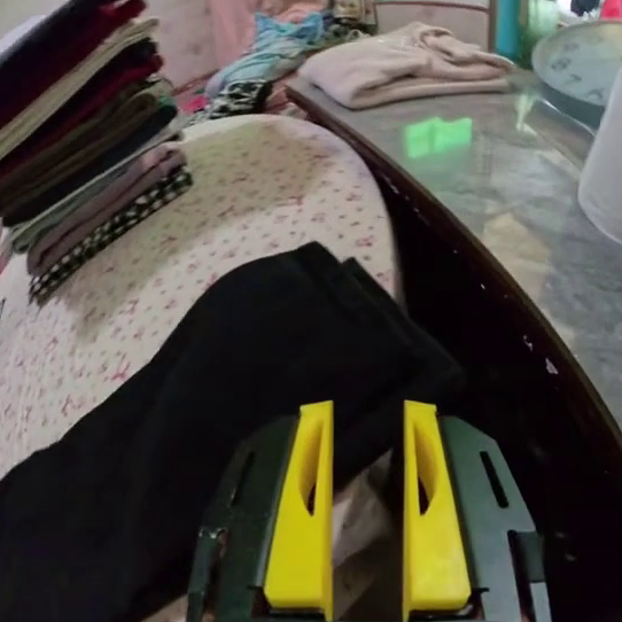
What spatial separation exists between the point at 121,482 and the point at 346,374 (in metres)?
0.30

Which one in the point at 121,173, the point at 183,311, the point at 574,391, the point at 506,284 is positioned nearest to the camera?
the point at 574,391

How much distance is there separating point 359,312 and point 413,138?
36.5 cm

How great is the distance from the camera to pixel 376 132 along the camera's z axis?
55.1cm

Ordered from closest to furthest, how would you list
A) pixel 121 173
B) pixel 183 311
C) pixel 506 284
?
1. pixel 506 284
2. pixel 183 311
3. pixel 121 173

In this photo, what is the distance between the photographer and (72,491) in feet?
1.08

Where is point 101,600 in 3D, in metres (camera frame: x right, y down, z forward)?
(-0.277, 0.312, 0.237)

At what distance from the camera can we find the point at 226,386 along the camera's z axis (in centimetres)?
33.6

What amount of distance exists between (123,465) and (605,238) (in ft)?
2.18

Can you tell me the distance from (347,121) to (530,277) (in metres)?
0.49

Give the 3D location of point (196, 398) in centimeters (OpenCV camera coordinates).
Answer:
(-12.8, 9.0, 33.8)

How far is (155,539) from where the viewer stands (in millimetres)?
270

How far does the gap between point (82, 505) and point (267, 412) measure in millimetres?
298

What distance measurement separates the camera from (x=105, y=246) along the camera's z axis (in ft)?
2.29

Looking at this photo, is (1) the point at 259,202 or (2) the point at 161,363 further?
(1) the point at 259,202

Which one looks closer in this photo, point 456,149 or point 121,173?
point 456,149

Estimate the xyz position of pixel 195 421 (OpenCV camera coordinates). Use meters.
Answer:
(-0.128, 0.112, 0.326)

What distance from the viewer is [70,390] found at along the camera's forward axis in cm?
46.3

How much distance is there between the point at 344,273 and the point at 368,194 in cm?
20.0

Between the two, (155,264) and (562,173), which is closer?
(562,173)

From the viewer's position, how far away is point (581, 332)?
0.25 m

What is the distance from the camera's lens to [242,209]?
1.911 ft

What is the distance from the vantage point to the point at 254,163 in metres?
0.69
